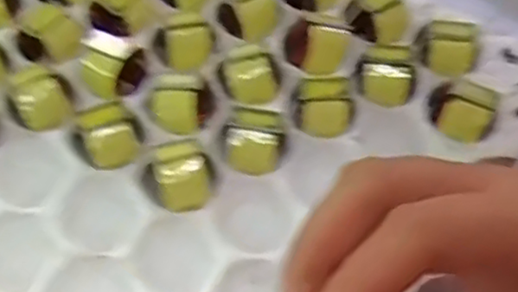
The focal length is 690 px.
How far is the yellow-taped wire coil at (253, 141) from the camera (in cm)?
30.6
